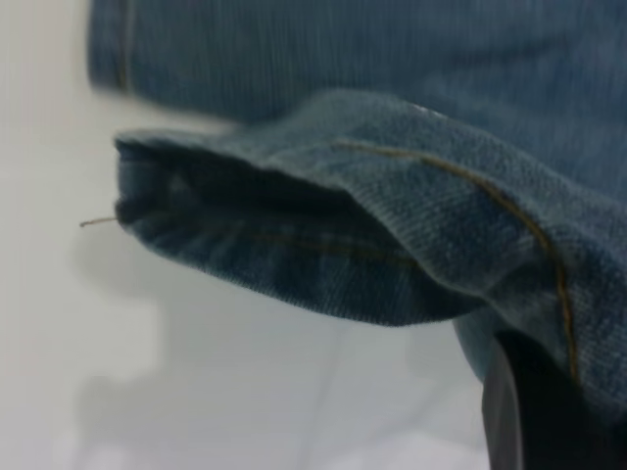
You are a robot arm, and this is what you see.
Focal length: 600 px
From the camera's viewpoint, the closer of the spot at (201, 82) and the spot at (596, 363) is the spot at (596, 363).
From the spot at (596, 363) to the spot at (375, 28) it is 193 millimetres.
Seen from the camera, the spot at (383, 422) lies at a depth of 272 millimetres.
A straight line from the spot at (472, 66) to the spot at (265, 345) would be 155 millimetres long.
The spot at (32, 147) sits 244 millimetres from the camera.
